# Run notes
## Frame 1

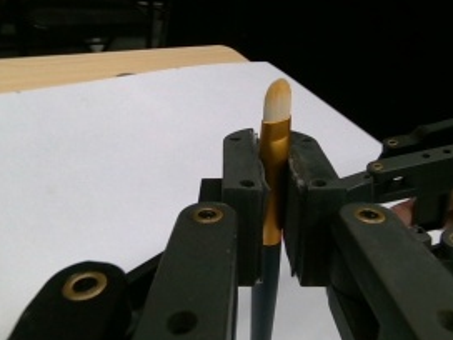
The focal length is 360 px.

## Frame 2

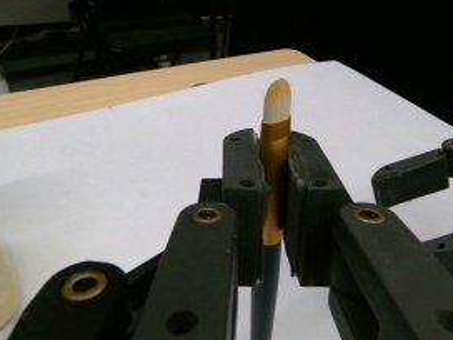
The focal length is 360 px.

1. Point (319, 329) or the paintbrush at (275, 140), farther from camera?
point (319, 329)
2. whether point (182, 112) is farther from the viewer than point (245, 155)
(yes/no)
yes
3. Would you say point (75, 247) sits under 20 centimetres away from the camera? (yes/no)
no
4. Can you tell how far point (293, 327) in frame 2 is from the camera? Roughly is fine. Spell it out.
twenty-four centimetres
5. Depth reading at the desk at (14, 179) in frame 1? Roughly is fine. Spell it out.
twenty-nine centimetres
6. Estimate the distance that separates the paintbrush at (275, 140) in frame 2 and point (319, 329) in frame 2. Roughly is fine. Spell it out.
nineteen centimetres
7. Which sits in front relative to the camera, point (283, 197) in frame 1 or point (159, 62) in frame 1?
point (283, 197) in frame 1
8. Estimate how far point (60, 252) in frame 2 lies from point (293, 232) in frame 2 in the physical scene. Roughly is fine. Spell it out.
twenty-two centimetres
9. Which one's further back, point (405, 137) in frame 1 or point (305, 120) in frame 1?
point (305, 120) in frame 1
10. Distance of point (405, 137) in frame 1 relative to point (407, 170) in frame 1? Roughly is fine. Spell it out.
three centimetres
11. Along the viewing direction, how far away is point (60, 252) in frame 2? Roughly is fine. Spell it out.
twenty-six centimetres
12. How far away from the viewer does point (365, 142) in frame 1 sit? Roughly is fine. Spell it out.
fifty-one centimetres
